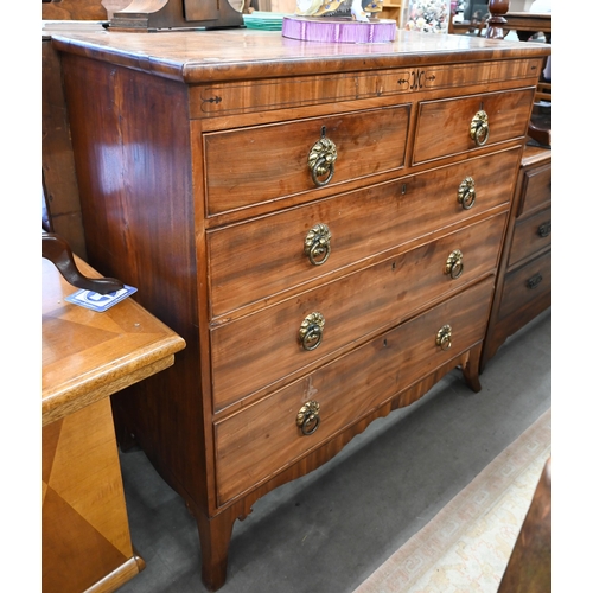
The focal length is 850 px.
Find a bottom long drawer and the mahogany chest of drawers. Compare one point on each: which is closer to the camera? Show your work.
Bottom long drawer: at (343, 390), depth ≈ 191.6 cm
Mahogany chest of drawers: at (294, 234), depth ≈ 160.2 cm
Comparison: 160.2 < 191.6
Answer: mahogany chest of drawers
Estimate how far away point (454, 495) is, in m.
2.141
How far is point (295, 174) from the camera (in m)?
1.542
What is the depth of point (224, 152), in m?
1.428
